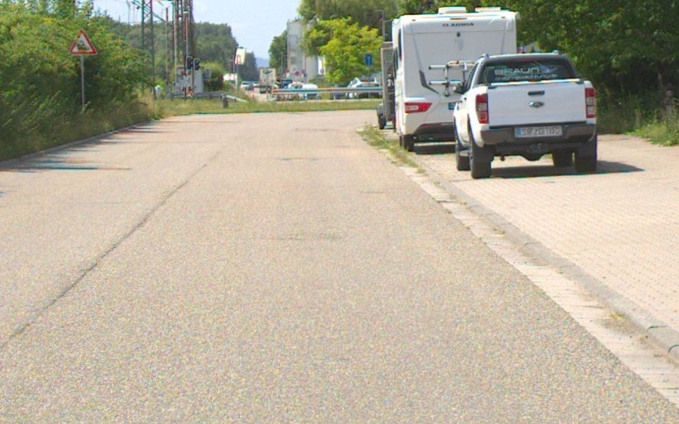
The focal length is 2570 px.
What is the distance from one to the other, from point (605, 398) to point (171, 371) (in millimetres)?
2315

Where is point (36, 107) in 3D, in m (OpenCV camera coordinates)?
(-5.76, -1.97, 48.72)

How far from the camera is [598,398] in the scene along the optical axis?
12.2 meters

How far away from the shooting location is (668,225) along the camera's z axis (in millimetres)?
24445

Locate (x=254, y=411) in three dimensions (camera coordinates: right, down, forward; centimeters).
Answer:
(-39, 90, 1169)

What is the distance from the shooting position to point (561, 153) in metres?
38.1

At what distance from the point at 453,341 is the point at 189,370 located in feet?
6.92

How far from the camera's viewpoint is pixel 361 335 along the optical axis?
15.0 m

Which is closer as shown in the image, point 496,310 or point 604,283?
point 496,310

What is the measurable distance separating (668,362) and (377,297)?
400 cm

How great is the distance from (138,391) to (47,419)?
1.09m

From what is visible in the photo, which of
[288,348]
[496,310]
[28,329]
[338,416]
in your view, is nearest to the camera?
[338,416]

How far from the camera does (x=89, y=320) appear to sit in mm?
15737

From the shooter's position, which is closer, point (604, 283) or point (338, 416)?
point (338, 416)

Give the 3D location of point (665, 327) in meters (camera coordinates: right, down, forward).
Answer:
(1.92, 0.68, 15.17)

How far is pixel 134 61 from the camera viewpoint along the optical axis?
72984 millimetres

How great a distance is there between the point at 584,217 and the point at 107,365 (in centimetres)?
1371

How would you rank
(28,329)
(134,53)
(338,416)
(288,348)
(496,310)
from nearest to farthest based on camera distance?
(338,416)
(288,348)
(28,329)
(496,310)
(134,53)

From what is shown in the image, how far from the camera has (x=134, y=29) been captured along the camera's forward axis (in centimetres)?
7278

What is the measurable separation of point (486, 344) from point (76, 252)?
7930 mm

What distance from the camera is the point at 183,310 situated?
16.5 m

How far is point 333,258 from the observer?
2124cm

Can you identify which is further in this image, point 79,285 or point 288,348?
point 79,285
